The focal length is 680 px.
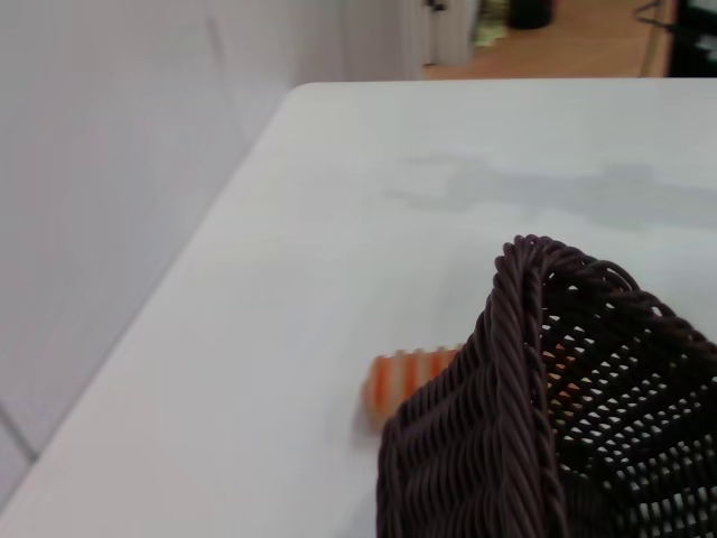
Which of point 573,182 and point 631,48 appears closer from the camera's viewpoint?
point 573,182

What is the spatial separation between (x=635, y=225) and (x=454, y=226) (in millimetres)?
162

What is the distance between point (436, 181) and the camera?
0.720 m

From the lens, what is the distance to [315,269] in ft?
2.103

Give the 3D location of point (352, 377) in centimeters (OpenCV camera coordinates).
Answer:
(0.1, 8.3, 53.7)

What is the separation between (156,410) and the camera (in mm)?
540

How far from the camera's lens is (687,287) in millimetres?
562

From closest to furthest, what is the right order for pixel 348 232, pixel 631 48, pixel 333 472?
1. pixel 333 472
2. pixel 348 232
3. pixel 631 48

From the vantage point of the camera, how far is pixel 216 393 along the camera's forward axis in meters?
0.544

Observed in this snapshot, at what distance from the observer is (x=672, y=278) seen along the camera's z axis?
571 mm

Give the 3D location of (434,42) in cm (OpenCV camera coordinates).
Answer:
(31.7, -87.7, 261.7)

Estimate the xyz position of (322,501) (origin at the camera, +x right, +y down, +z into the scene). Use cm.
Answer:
(-1.9, 15.4, 46.0)

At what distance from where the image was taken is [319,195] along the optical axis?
732 mm

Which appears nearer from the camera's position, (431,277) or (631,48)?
(431,277)

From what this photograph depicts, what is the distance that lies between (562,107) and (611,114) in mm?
54

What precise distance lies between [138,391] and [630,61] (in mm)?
2360

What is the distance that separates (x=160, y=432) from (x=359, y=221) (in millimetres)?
284

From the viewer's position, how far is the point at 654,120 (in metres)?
0.746

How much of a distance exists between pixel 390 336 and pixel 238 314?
0.143m

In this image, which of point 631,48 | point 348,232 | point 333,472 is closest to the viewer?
point 333,472

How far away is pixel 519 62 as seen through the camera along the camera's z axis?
2.563 m

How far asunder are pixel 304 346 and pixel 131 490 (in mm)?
169

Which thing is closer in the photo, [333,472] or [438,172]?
[333,472]
